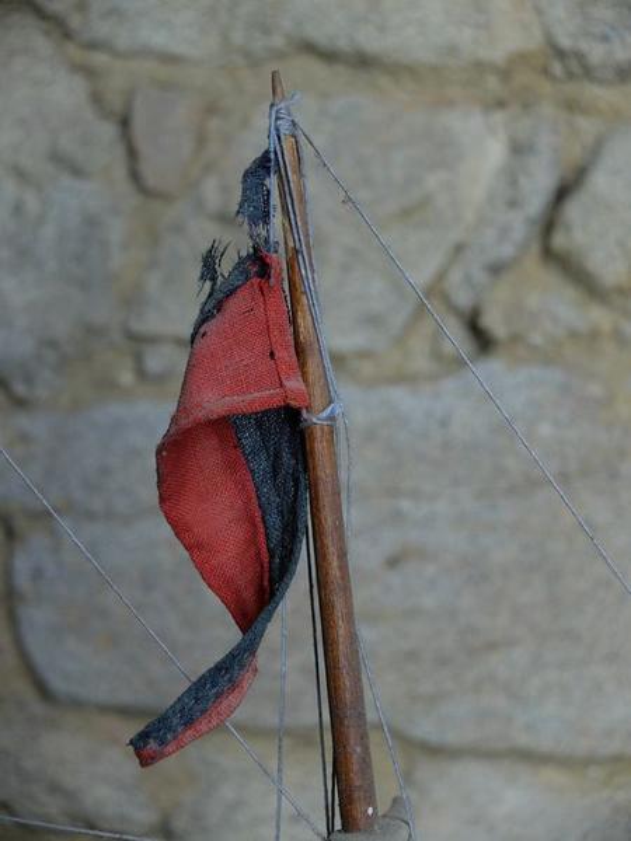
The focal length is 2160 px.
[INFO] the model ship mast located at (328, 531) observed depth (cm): 45.2
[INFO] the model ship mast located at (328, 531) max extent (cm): 16.0
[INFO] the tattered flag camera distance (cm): 46.4
